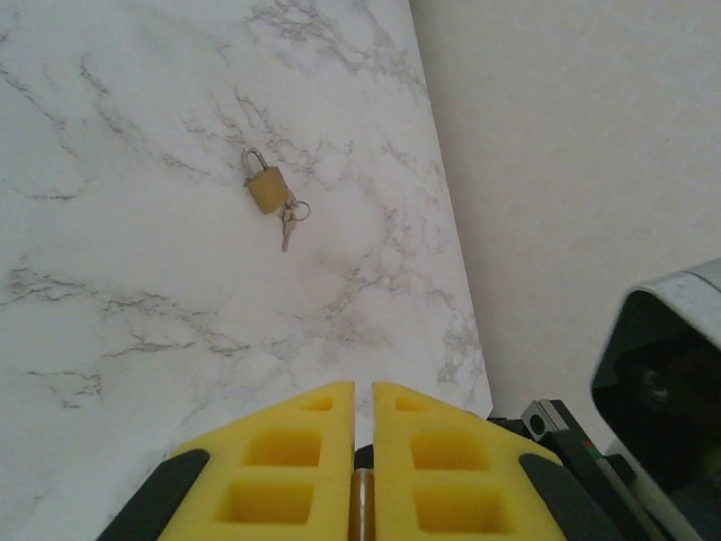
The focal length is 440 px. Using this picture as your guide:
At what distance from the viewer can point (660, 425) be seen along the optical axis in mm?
97

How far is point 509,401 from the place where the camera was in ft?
2.256

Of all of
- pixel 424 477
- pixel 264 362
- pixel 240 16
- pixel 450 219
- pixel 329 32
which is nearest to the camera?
pixel 424 477

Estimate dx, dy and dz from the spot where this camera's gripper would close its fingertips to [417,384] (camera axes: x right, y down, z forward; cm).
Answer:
(5.8, 8.7, 34.9)

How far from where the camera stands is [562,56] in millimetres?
603

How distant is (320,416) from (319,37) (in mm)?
401

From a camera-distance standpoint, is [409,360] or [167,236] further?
[409,360]

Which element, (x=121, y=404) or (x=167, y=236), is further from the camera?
(x=167, y=236)

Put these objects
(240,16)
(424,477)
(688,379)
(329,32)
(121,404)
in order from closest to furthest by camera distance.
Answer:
(424,477) < (688,379) < (121,404) < (240,16) < (329,32)

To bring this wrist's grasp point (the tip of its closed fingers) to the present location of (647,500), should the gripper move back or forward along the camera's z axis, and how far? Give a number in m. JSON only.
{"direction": "forward", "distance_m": 0.028}

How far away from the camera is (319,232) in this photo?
13.54 inches

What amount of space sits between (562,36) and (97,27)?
1.962 feet

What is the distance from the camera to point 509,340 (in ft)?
2.220

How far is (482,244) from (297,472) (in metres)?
0.655

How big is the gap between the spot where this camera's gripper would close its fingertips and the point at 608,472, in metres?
0.078

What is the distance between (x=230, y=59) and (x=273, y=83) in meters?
0.041

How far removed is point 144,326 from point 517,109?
60.1cm

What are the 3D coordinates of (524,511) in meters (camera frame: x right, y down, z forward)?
(0.020, 0.029, 0.053)

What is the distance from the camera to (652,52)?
554mm

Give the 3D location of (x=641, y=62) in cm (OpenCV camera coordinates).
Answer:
(36.3, -26.5, 56.1)

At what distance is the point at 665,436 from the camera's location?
9.6 centimetres

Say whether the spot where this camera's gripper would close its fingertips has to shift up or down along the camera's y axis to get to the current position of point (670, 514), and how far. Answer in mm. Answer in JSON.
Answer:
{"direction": "down", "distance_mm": 36}

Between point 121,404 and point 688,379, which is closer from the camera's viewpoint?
point 688,379

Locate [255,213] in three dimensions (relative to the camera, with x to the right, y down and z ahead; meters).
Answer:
(-0.067, -0.036, 0.286)

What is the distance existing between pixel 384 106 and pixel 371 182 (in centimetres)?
11.7

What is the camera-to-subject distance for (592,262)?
0.612 m

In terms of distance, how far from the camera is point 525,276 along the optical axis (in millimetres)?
656
